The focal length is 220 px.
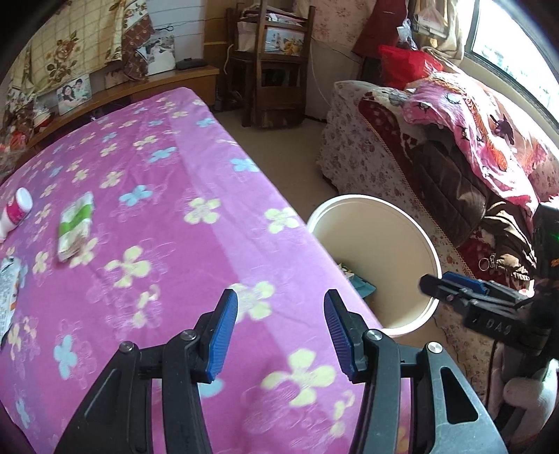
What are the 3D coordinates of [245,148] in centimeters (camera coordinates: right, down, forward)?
(-18.4, -49.5, 108.6)

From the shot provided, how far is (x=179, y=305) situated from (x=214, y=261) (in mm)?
48

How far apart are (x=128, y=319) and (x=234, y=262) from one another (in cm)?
10.6

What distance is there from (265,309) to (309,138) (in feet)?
4.26

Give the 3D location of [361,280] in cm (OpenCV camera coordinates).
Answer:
(21.3, 10.6, 52.1)

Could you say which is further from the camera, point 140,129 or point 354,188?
point 354,188

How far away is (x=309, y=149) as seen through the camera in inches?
45.27

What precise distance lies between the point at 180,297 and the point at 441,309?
0.81 m

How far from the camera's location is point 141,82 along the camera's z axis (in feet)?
2.64

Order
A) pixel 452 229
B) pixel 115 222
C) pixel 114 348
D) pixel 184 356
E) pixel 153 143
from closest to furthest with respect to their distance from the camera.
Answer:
1. pixel 184 356
2. pixel 114 348
3. pixel 115 222
4. pixel 153 143
5. pixel 452 229

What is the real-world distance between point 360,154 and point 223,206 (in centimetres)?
64.9

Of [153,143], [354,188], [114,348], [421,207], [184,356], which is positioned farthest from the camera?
[354,188]

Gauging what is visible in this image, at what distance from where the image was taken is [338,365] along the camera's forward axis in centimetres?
13.7

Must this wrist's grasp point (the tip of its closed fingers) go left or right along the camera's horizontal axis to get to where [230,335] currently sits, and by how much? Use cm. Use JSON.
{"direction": "left", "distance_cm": 2.4}

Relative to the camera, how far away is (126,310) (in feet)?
0.45

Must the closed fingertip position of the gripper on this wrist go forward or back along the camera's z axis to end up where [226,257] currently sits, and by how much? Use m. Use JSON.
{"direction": "forward", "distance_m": 0.051}

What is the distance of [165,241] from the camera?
18.1 cm

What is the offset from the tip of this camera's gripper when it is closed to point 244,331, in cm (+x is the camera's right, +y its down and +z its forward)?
(-2.5, 3.2, 1.6)

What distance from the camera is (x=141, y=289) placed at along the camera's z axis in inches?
5.92

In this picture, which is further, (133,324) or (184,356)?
(133,324)

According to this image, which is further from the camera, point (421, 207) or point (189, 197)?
point (421, 207)

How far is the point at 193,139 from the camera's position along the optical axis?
29.6 centimetres

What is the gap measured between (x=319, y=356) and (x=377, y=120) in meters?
0.65

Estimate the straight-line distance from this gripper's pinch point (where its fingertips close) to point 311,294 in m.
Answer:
0.05

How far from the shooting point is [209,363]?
2.62 inches

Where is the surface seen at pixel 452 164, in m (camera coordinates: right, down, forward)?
(0.445, -0.193, 0.390)

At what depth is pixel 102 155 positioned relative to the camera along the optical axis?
0.852 feet
